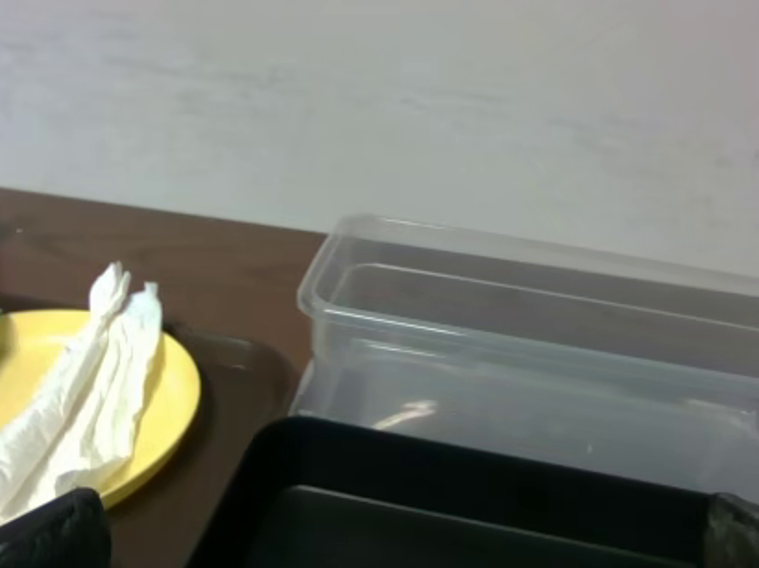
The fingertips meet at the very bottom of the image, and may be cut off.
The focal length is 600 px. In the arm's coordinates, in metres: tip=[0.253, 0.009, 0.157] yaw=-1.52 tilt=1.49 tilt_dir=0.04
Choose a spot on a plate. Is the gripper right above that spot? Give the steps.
Plate: at (17, 345)
Where the gripper would land: below the picture
Gap right in the picture: about -0.228 m
Gap up in the picture: about 0.254 m
Picture right, in the arm's axes = (cos(yaw), sin(yaw)) = (cos(-1.52), sin(-1.52)) = (0.051, -0.999)
Picture up, in the arm's axes = (-sin(yaw), cos(yaw)) = (0.999, 0.051)
Move = gap right * picture right + gap up * picture up = -0.228 * (0.051, -0.999) + 0.254 * (0.999, 0.051) = (0.242, 0.241) m
Goal = tip + move = (0.253, 0.009) + (0.242, 0.241) = (0.495, 0.250) m
Length of the move = sqrt(0.242^2 + 0.241^2) = 0.342 m
Lined up (within 0.02 m)? 0.342 >= 0.02, so no
